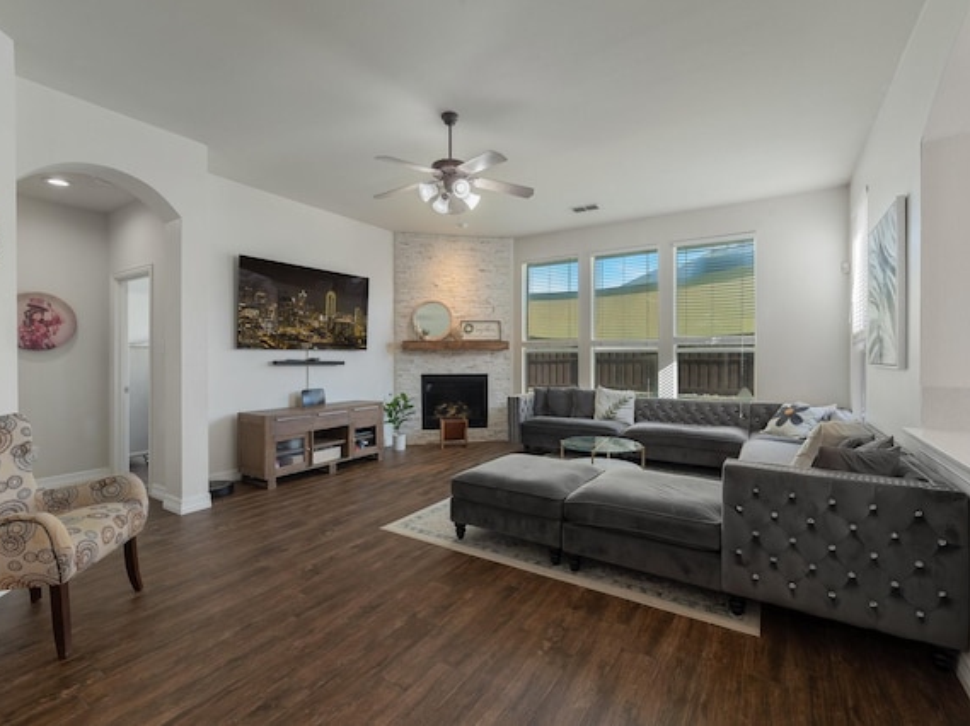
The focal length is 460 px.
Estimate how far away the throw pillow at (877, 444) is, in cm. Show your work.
Edge pixels: (854, 446), (894, 441)
Actual span ≈ 20.6 cm
Apparent span = √((894 - 854)² + (446 - 441)²) = 40 px
Distance = focal length · actual span / apparent span = 460 · 20.6 / 40 = 236.9 cm
